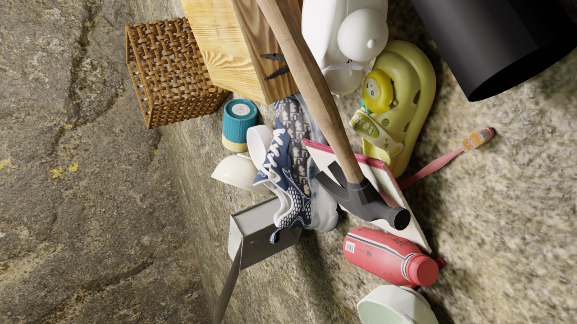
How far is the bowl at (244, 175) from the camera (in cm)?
100.5
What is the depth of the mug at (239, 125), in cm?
100.6
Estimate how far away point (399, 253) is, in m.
0.539
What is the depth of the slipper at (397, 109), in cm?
50.4
